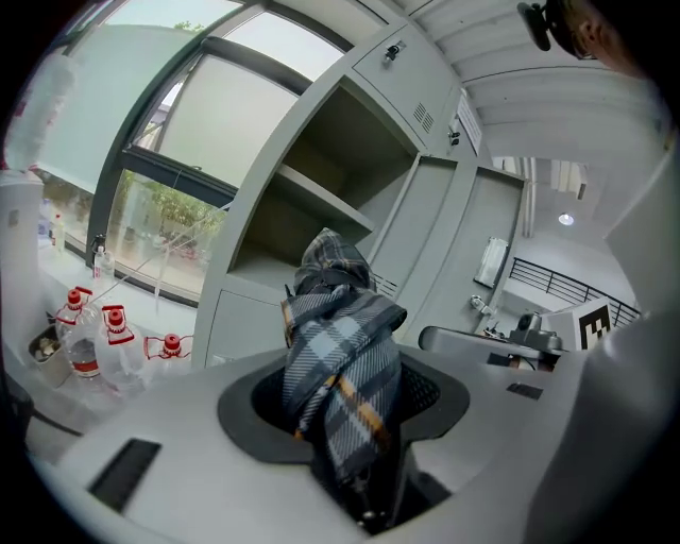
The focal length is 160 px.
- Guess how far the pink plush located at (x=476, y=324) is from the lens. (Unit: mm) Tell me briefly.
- This photo doesn't show any pink plush.
- Estimate how far from the lens the point at (x=197, y=322) is. (Unit: mm) Answer in a sentence.
- Along the camera's viewing axis, the point at (x=197, y=322) is 220 millimetres out.
- Locate the umbrella with one point.
- (x=345, y=372)
- Please tell me the depth of the point at (x=319, y=320) as seen from the camera. (Unit: mm) Answer in a sentence.
- From where the picture was taken, the point at (x=319, y=320) is about 79 millimetres away.
